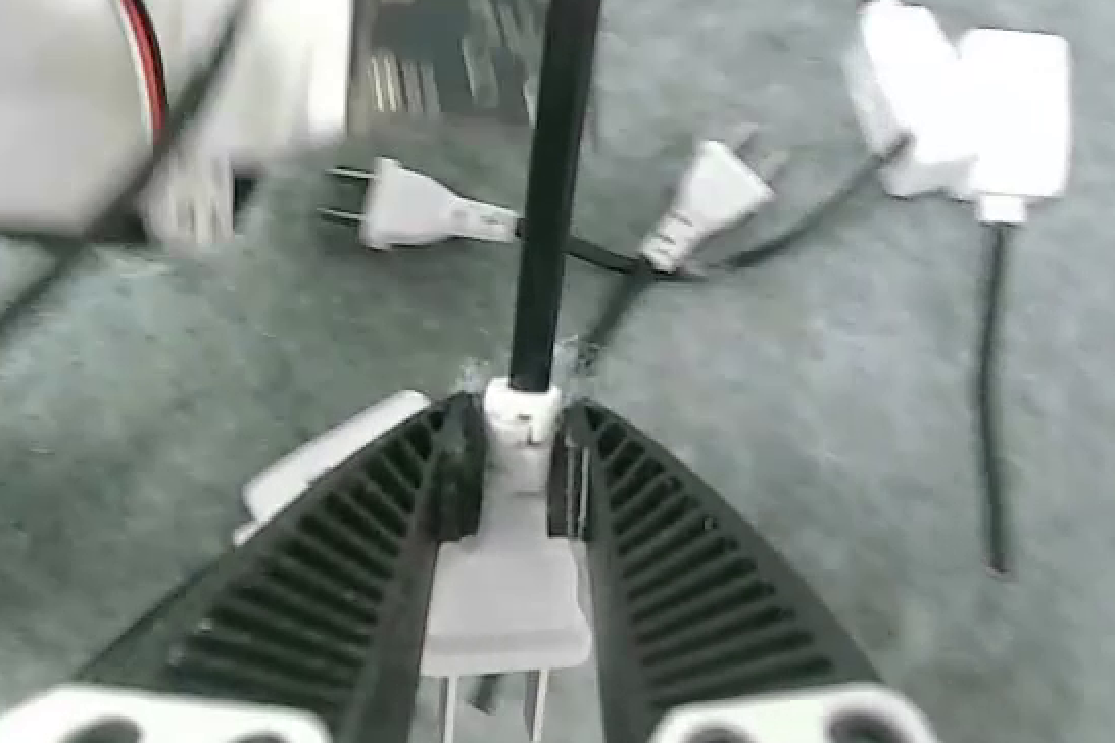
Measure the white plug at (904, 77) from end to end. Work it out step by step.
Actual span ~ 5.7 cm
Opposite edges: (889, 0), (927, 190)
Apparent span = sqrt((927 - 889)**2 + (190 - 0)**2) = 194 px
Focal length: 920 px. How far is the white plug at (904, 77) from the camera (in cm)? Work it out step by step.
Depth = focal length * actual span / apparent span = 920 * 5.7 / 194 = 27.0 cm
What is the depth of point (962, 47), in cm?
28.5
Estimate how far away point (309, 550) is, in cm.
9.4
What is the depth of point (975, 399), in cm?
26.5
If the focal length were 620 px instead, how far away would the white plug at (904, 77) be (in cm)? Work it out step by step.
Depth = focal length * actual span / apparent span = 620 * 5.7 / 194 = 18.2 cm
